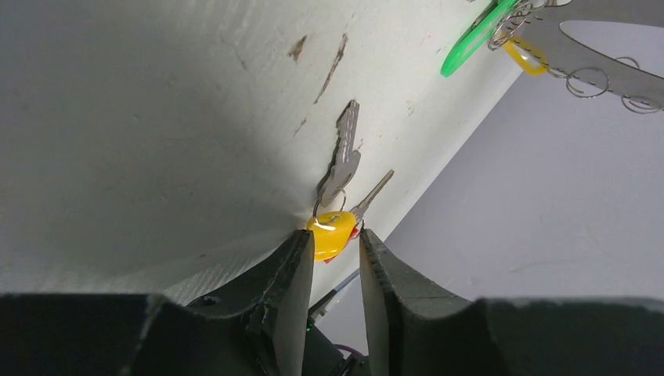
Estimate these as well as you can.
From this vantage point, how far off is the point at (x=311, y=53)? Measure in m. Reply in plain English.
0.073 m, roughly.
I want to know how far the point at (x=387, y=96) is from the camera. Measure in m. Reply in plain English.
Roughly 0.127 m from the viewpoint.
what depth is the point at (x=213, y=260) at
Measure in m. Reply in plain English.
0.104 m, roughly.
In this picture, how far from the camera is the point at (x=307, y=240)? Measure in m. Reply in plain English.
0.124 m.
